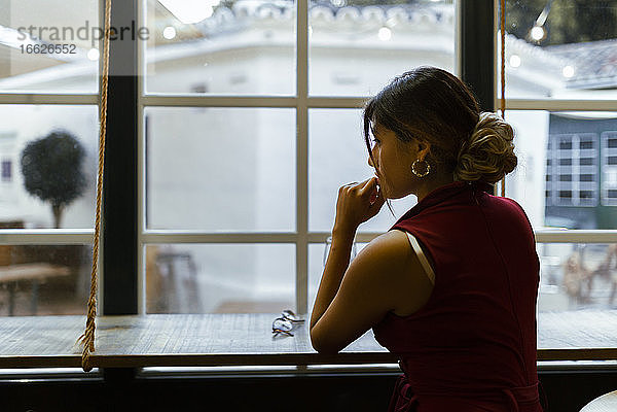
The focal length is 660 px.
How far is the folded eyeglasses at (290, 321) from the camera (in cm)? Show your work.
Edges: (272, 323), (304, 323)
Actual size ≈ 9.4 cm
Size in pixels = 304 - 272 = 32 px
Depth = focal length · actual size / size in pixels = 660 · 9.4 / 32 = 193.9 cm
